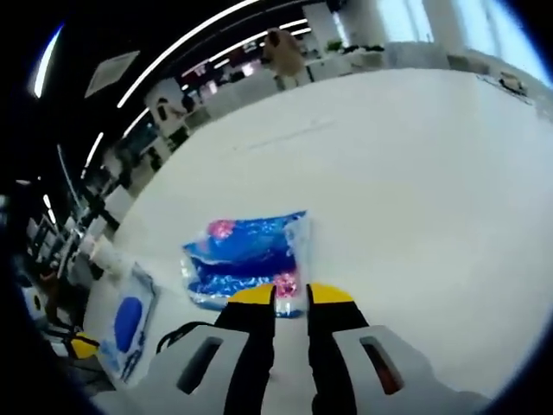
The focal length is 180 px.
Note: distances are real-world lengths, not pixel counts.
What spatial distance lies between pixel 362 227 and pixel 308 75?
3.053m

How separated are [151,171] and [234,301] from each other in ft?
14.293

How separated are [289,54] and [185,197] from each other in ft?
8.479

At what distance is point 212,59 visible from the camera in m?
2.492

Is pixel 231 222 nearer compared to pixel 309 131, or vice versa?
pixel 231 222

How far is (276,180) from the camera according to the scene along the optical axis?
0.877 feet

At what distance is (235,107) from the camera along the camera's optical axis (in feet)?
3.202

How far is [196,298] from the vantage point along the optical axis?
0.162 metres

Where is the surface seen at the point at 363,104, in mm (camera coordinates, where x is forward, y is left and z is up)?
(367, -189, 238)

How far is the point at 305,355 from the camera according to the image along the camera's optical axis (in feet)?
0.329

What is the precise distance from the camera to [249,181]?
294mm

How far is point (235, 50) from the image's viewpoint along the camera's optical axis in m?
2.411

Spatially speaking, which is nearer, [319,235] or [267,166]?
[319,235]

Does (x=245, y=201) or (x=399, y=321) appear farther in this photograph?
(x=245, y=201)

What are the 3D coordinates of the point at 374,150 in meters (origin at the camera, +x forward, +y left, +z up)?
(0.233, -0.128, 0.076)

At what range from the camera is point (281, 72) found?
218.4cm

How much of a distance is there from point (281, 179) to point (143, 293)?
0.907 feet

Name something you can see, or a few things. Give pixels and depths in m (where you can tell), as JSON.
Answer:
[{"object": "blue packet", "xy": [246, 258], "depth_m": 0.160}, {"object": "clear bag", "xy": [128, 324]}, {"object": "cable", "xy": [177, 335]}]
